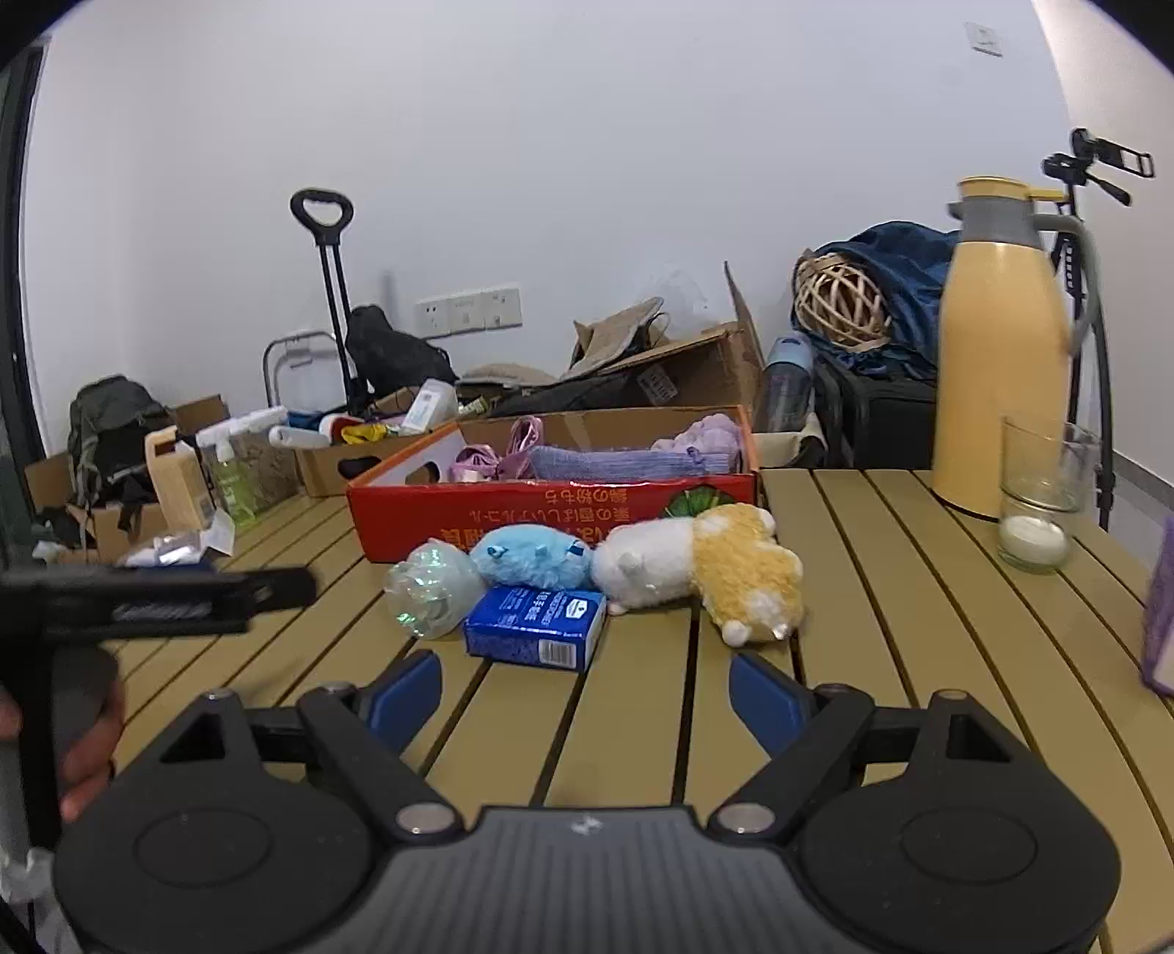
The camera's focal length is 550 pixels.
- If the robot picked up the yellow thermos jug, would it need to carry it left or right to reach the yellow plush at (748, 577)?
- Left
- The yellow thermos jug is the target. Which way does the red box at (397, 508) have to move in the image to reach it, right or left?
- Right
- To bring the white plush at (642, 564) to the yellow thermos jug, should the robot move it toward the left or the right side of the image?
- Right
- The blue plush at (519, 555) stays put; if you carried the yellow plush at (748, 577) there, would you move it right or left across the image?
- Left
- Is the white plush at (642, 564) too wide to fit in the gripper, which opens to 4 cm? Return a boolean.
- True
